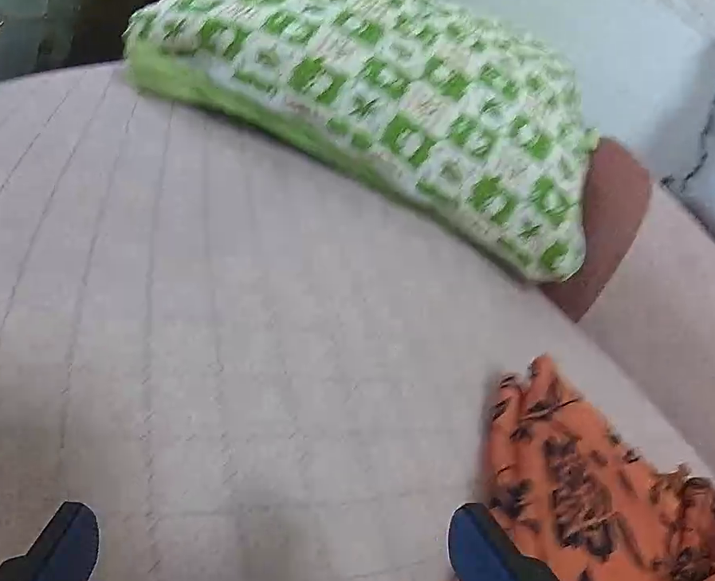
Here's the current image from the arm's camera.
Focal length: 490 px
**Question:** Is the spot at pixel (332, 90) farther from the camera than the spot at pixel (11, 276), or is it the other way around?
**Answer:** the spot at pixel (332, 90)

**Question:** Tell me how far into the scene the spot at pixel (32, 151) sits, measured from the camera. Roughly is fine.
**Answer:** 309 mm

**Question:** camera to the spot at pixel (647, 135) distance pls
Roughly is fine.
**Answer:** 737 mm

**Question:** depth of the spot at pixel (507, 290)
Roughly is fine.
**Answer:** 503 mm

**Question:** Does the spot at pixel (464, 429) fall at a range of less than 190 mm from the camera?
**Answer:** nope

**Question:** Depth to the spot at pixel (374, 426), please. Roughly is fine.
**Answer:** 259 mm

